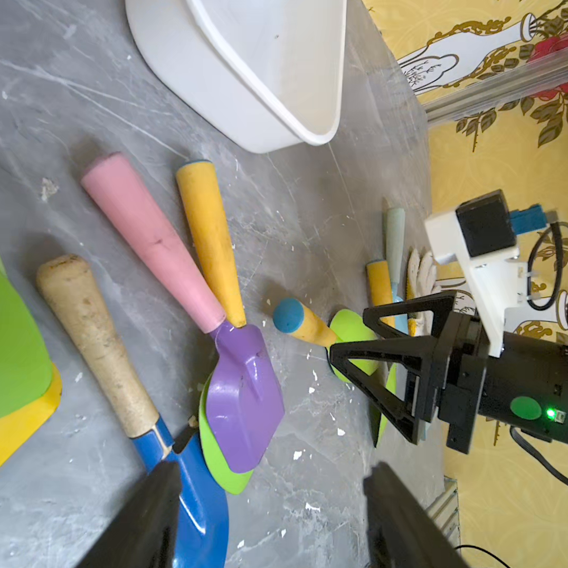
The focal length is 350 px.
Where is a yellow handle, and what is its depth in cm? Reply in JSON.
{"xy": [198, 177], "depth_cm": 21.8}
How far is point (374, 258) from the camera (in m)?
0.476
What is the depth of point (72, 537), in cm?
16.6
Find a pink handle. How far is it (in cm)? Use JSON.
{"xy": [113, 183], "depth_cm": 17.3}
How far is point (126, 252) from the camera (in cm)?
20.1
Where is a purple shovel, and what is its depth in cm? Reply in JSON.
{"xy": [244, 393], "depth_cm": 21.8}
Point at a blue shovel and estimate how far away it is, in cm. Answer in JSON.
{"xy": [68, 285], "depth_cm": 15.5}
